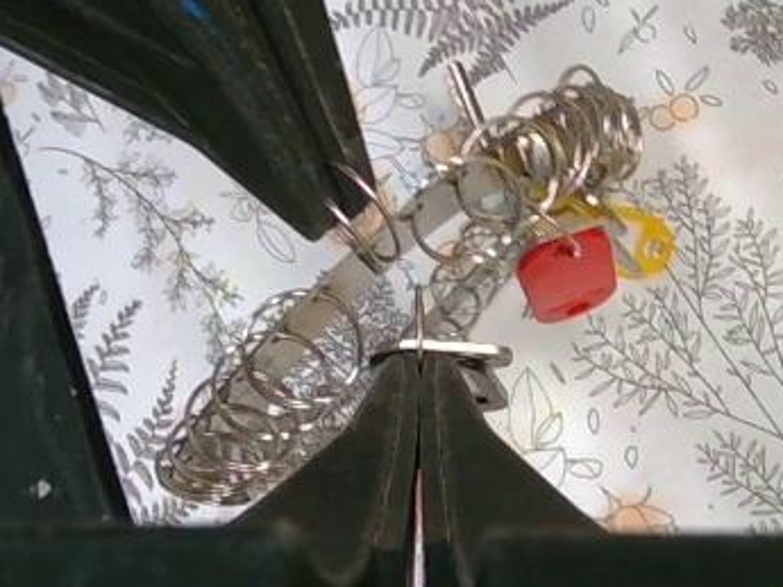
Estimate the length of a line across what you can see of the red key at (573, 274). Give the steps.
Physical size ≈ 2.1 cm
Endpoints: (525, 290), (613, 261)
Apparent size = √((613 − 525)² + (290 − 261)²) = 93 px
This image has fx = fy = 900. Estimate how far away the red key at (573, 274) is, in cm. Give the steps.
Distance = focal length × physical size / apparent size = 900 × 2.1 / 93 = 20.3 cm
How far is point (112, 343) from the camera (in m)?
0.325
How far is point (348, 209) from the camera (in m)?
0.156
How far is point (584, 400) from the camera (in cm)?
28.0
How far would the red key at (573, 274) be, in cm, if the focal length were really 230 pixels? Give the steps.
Distance = focal length × physical size / apparent size = 230 × 2.1 / 93 = 5.2 cm
